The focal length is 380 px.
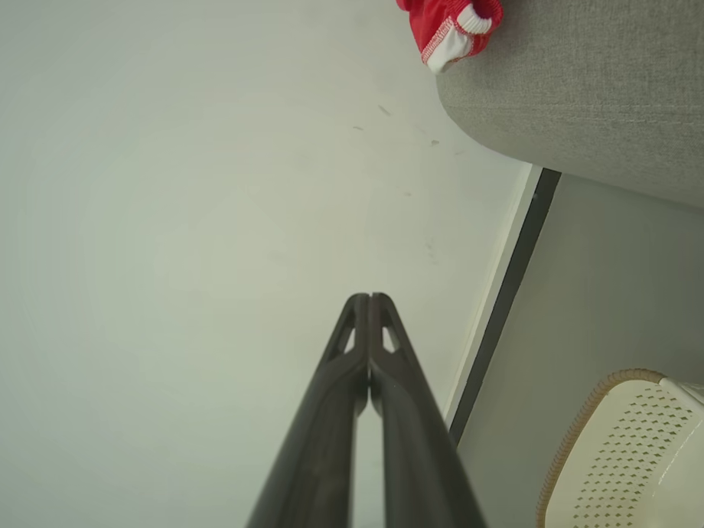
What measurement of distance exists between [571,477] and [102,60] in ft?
2.666

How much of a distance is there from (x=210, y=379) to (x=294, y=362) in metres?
0.170

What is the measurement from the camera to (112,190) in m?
0.590

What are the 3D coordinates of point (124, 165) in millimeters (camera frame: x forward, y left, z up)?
(579, 333, 144)

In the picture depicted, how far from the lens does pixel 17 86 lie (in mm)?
520

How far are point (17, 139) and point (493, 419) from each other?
948 millimetres

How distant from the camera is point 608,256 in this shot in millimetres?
529

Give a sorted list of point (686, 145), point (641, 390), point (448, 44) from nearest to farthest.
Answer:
point (686, 145) < point (448, 44) < point (641, 390)

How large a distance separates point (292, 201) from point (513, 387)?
1.824ft

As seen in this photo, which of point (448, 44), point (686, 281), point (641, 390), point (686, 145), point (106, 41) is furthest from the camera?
point (106, 41)

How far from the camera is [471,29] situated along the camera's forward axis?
0.234m

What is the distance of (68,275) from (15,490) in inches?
23.25

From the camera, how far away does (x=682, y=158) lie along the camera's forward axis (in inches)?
6.83

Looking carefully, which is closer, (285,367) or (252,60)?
(252,60)

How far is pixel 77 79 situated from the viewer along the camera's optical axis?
52.7 centimetres

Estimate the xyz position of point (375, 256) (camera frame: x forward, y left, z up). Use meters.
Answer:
(0.673, -0.043, 0.013)

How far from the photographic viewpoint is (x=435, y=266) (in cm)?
69.1

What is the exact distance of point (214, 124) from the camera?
0.568m

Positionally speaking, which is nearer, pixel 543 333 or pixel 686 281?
pixel 686 281

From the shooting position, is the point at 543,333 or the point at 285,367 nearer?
the point at 543,333

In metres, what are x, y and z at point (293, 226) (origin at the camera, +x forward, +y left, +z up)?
(0.640, 0.097, 0.062)

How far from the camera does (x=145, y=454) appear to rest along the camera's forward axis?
808mm

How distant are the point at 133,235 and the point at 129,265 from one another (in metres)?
0.056
